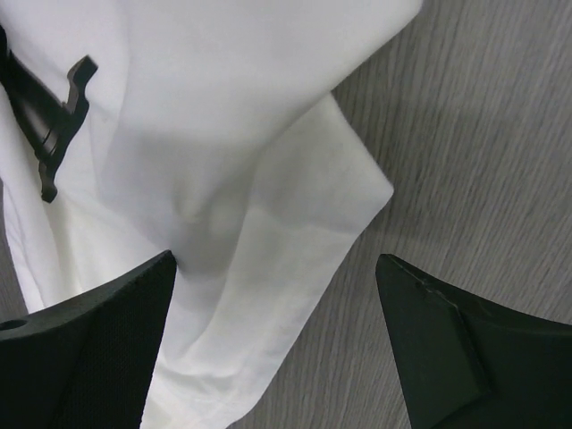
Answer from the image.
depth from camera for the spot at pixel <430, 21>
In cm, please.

Around 13 cm.

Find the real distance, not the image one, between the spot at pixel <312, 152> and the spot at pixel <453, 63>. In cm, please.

I'd say 7 cm.

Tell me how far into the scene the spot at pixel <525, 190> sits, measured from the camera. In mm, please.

I'd estimate 143 mm.

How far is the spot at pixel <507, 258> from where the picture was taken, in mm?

Approximately 157 mm.

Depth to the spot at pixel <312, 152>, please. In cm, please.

About 16 cm.

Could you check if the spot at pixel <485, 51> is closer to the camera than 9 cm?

No

